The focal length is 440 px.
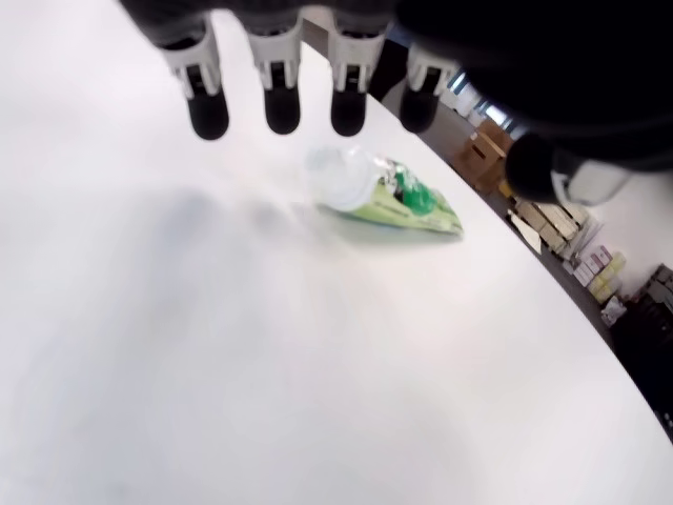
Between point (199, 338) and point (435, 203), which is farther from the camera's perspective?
point (435, 203)

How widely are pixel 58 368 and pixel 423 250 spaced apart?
18.8 centimetres

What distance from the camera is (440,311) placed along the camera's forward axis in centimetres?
18.5

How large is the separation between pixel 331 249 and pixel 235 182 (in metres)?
0.04

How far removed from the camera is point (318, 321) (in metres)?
0.13

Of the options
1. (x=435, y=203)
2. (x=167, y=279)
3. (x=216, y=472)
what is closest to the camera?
(x=216, y=472)

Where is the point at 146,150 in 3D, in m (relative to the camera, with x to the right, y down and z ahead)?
(-0.067, -0.037, 0.142)

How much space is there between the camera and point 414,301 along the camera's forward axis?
0.18m

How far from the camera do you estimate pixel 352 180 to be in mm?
171

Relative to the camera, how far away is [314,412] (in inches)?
4.08

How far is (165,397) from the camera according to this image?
0.270 ft

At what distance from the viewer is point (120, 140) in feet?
0.45

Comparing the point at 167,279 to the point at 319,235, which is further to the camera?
the point at 319,235

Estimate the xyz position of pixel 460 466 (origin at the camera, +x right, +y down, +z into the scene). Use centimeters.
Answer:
(3.9, 6.5, 11.9)

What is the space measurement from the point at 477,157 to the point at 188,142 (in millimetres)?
4984

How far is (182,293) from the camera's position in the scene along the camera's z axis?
10.7cm

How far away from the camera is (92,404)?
0.230 ft

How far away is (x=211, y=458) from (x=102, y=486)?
0.082 ft

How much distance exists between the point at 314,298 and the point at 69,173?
0.09m

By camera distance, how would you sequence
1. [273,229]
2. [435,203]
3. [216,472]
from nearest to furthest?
[216,472] → [273,229] → [435,203]

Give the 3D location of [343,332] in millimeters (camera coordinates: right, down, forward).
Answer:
(3, 24, 134)

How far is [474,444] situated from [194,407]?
95mm

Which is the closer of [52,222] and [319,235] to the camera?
[52,222]
